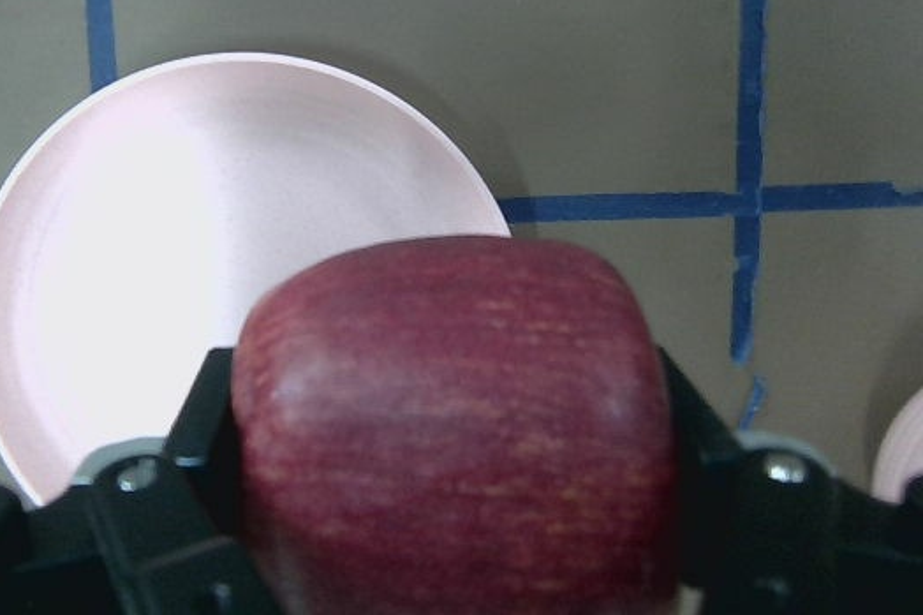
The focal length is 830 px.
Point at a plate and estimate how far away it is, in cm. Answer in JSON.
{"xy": [208, 175], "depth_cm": 30.4}
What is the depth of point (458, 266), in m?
0.128
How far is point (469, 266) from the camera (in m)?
0.128
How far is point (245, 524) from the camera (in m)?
0.098
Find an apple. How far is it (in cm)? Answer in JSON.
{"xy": [451, 402], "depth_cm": 11.2}
